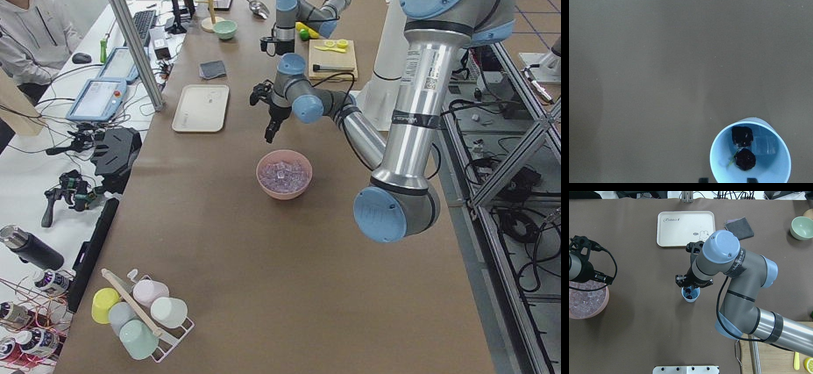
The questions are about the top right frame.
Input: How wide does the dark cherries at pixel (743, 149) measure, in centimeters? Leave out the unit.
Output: 2.5
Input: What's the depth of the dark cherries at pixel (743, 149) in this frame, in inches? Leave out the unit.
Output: 9.8
